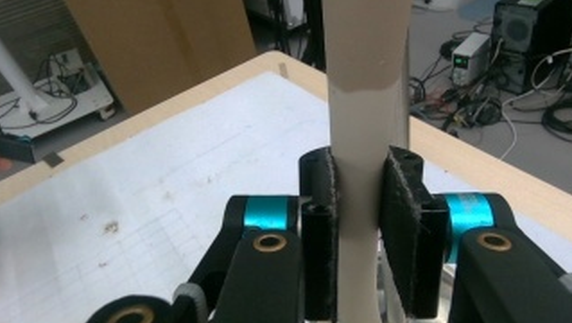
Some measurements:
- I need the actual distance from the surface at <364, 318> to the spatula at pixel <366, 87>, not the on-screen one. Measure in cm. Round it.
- 7 cm
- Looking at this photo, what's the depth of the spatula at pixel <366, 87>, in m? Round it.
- 0.09 m
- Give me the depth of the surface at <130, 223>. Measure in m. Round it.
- 0.48 m
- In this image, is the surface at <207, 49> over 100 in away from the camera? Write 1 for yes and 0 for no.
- 0
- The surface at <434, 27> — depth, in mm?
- 2145 mm
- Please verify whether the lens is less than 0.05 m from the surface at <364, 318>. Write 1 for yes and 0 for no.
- 0
